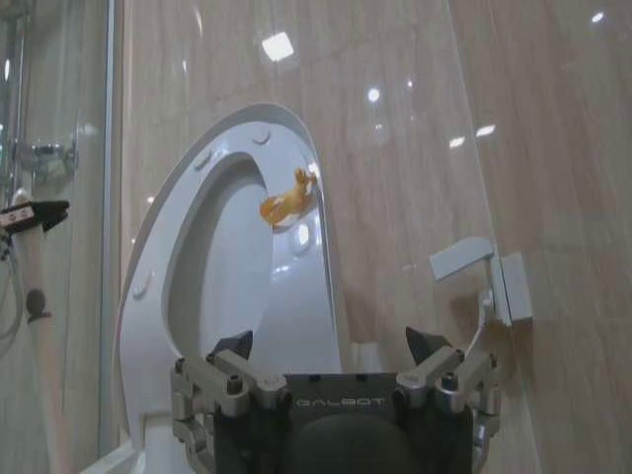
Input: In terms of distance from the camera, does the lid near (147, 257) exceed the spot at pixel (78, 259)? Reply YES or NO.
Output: NO
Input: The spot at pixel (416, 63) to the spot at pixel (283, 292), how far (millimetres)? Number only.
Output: 553
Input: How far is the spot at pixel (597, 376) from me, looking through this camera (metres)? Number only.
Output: 0.345
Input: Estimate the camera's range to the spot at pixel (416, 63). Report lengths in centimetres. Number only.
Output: 75.0
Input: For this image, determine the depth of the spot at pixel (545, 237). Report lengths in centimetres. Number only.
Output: 42.2
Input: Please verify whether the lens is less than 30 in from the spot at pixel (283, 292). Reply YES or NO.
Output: YES
